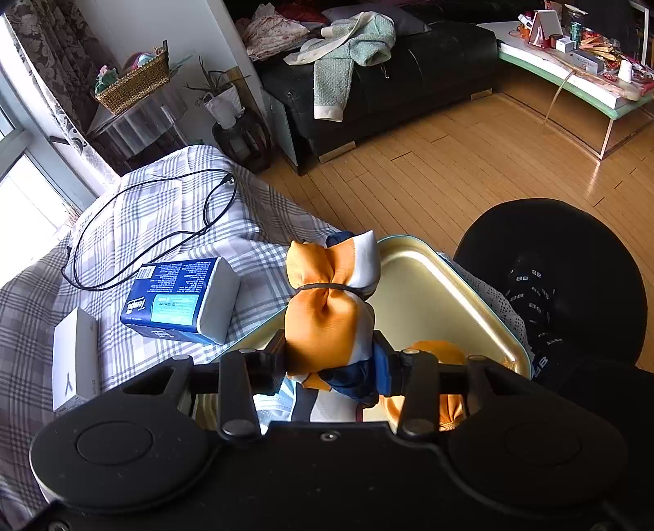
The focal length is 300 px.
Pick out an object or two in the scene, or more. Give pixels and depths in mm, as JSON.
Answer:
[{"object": "black sofa", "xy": [409, 65], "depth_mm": 889}, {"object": "black stool", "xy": [572, 266], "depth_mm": 360}, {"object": "tray", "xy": [425, 294], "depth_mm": 292}]

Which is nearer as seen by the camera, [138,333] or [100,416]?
[100,416]

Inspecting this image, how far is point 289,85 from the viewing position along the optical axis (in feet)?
2.888

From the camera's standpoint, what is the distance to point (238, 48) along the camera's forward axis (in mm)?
929

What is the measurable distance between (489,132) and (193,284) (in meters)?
1.173

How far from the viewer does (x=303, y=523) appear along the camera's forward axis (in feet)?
0.112

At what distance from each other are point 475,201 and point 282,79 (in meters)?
0.767

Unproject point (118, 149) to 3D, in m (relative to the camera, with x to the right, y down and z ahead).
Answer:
(-0.666, -0.371, 0.745)

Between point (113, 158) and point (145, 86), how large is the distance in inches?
10.20

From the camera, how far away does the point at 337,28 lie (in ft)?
2.859

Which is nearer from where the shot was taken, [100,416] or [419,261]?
[100,416]

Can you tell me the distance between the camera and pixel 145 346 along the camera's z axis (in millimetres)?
380

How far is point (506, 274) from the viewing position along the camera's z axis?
0.382m

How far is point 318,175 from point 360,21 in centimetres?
61.2

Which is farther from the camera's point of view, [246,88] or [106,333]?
[246,88]

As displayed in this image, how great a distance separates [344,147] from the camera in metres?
1.097

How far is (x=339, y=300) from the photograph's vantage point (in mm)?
120

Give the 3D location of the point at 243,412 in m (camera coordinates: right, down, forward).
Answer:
(-0.019, 0.033, 0.062)
